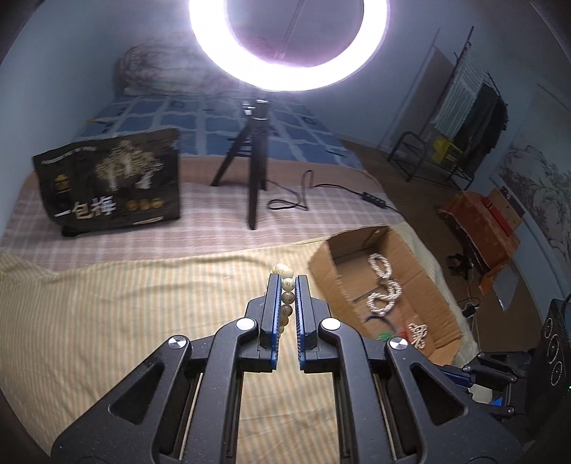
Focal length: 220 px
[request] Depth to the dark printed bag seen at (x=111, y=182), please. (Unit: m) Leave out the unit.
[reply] 0.22
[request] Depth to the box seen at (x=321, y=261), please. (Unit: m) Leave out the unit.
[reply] 0.29
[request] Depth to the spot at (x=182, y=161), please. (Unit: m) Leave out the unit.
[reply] 0.43
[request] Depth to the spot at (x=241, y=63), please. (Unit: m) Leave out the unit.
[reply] 0.21
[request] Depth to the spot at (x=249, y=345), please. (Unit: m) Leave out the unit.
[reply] 0.07
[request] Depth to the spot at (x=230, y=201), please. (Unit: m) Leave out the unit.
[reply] 0.39
